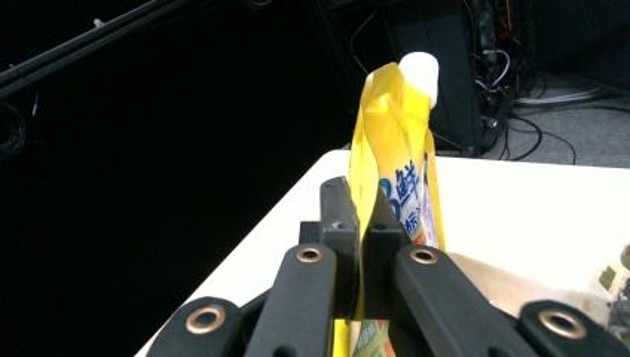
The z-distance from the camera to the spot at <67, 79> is 73.9 centimeters.
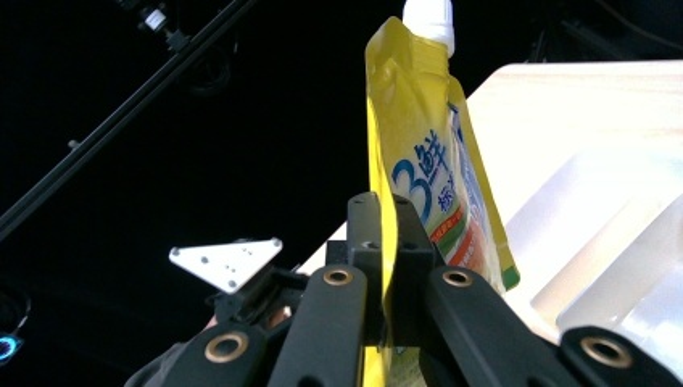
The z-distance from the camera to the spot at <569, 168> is 27.0 centimeters.
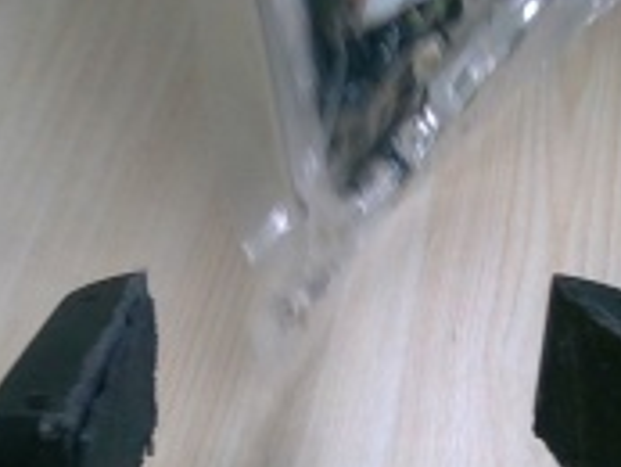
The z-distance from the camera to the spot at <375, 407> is 18.0 centimeters.
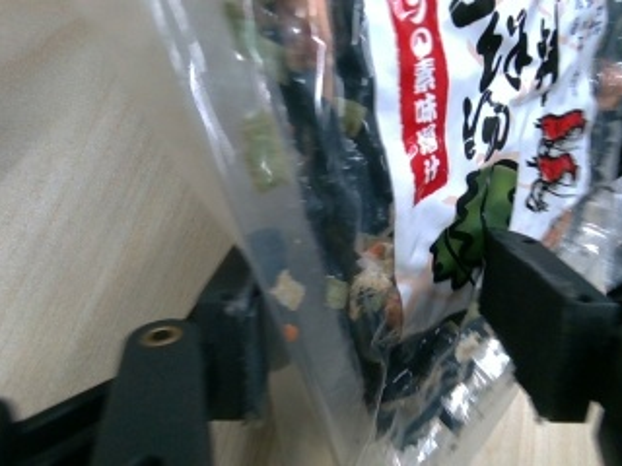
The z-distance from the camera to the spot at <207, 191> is 13.5 centimeters.
